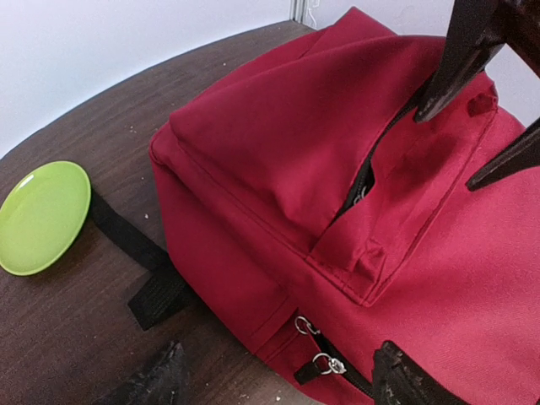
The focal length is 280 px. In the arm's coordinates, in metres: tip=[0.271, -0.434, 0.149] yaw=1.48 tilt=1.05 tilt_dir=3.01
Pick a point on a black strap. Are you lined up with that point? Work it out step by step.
Black strap: pixel (139, 261)
Where the gripper would land if lowered straight down: (265, 374)
Gap right in the image ≈ -0.123 m
Gap up in the image ≈ 0.089 m
Image right, in the arm's axes = (cos(yaw), sin(yaw)) = (cos(1.48), sin(1.48)) = (0.091, 0.996)
Image up, in the arm's axes = (-sin(yaw), cos(yaw)) = (-0.996, 0.091)
Move = gap right · image right + gap up · image up = -0.123 · (0.091, 0.996) + 0.089 · (-0.996, 0.091) = (-0.100, -0.114) m
New position = tip + move = (0.271, -0.434) + (-0.100, -0.114) = (0.171, -0.548) m
Length of the move = √((-0.100)² + (-0.114)²) = 0.152 m
Lined up (within 0.02 m)? 0.152 ≥ 0.02, so no
